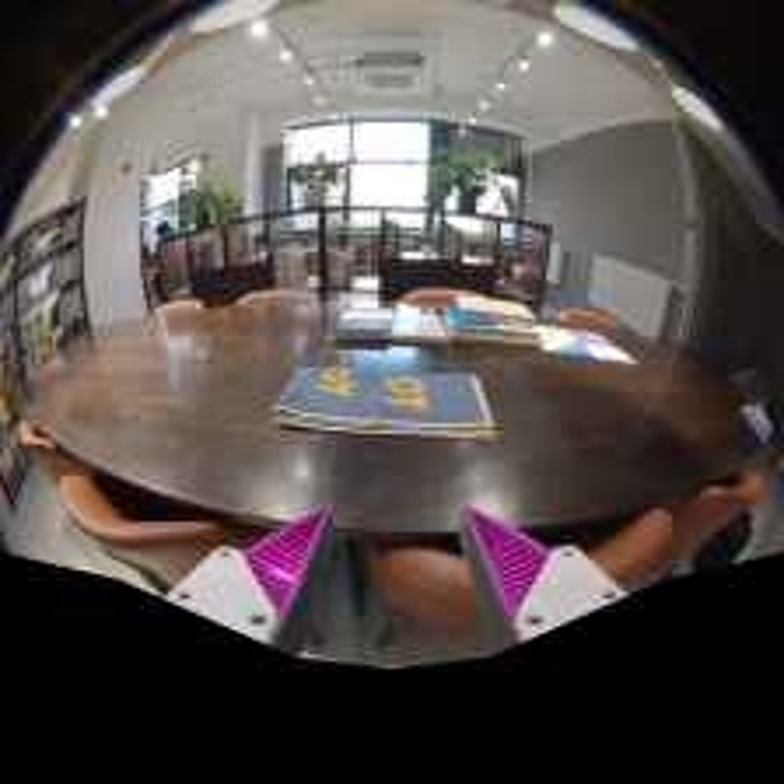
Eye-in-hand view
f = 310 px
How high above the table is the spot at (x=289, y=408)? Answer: 0.021 m
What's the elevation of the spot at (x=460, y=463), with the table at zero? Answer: 0.000 m
